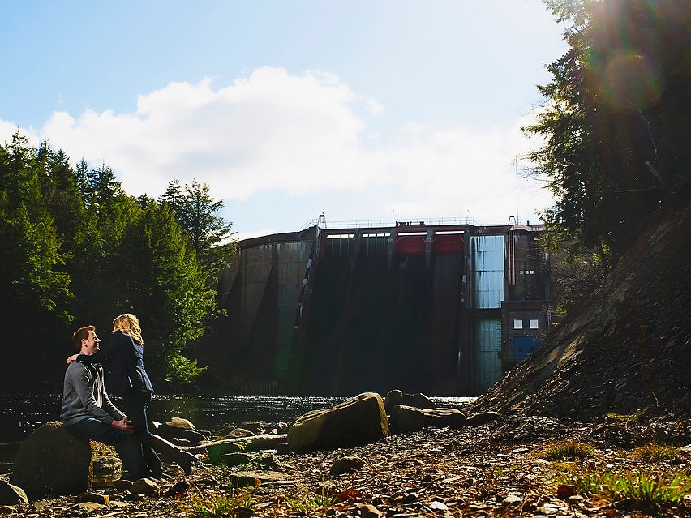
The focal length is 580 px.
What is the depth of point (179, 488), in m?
7.43
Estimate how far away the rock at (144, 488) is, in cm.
756.6
